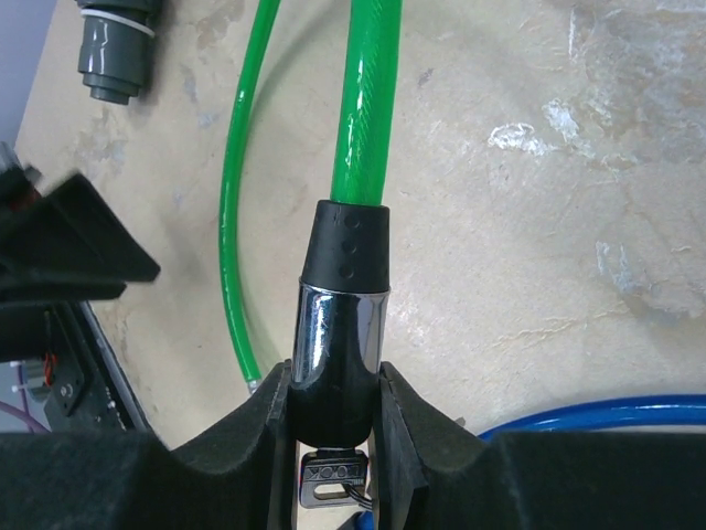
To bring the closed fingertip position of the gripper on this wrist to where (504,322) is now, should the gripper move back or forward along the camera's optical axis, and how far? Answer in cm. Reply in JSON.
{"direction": "forward", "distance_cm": 9.0}

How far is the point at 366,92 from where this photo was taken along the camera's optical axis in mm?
102

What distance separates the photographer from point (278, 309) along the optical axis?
0.330 metres

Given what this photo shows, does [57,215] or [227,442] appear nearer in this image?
[227,442]

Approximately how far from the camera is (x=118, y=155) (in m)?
0.458

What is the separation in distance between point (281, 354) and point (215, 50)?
0.239 metres

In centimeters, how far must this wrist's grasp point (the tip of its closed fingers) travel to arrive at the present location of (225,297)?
21.6

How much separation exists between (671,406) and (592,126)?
122mm

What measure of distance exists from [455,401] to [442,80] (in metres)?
0.171

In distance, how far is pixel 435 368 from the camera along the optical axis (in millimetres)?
260

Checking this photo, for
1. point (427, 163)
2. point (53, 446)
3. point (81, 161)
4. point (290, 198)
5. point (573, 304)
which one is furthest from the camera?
point (81, 161)

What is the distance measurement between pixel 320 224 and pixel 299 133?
0.749 feet

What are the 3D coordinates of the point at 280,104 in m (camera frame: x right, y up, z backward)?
(-0.050, 0.110, -0.329)

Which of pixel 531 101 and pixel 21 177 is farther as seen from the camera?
pixel 21 177

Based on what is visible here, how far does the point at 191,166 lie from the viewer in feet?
1.274

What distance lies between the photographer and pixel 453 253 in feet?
0.833

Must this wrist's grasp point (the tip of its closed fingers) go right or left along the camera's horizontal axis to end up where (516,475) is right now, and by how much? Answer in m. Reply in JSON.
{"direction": "right", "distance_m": 0.018}

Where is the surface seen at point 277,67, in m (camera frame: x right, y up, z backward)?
(-0.052, 0.136, -0.330)

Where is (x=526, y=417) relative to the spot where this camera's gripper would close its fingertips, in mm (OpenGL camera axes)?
(86, -43, -76)

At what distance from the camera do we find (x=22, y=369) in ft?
1.880

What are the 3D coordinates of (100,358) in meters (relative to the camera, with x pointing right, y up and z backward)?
(-0.257, -0.095, -0.478)

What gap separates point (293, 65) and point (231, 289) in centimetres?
16.1

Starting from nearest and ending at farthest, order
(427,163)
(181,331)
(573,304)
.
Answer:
(573,304) < (427,163) < (181,331)

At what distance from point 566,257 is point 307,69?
201 millimetres

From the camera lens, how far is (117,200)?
458 millimetres

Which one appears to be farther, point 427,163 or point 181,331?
point 181,331

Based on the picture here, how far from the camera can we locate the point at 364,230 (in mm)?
103
